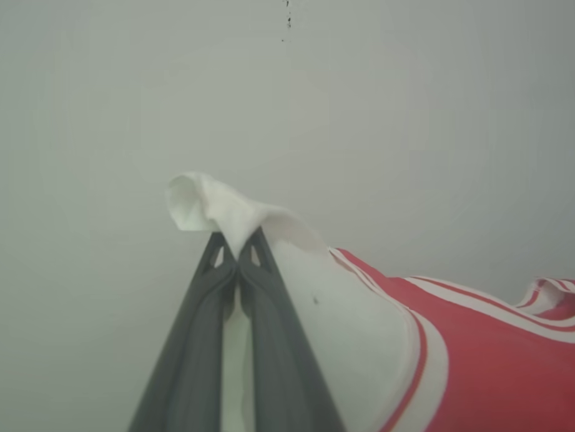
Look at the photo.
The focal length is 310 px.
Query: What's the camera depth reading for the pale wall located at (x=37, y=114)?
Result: 34.4 cm.
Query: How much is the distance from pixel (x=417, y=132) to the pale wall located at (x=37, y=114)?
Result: Straight line: 55.2 cm.
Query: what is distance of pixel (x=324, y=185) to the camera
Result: Pixel (x=324, y=185) sits about 48.8 cm away.
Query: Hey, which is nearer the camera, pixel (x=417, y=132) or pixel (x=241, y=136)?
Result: The closer one is pixel (x=241, y=136).
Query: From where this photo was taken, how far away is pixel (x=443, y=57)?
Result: Its depth is about 48.4 cm.
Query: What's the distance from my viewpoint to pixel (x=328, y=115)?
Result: It's roughly 46.5 cm from the lens.
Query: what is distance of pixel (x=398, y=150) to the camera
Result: 51.0 cm or so.
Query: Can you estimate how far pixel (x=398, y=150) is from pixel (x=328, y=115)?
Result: I get 13.2 cm.
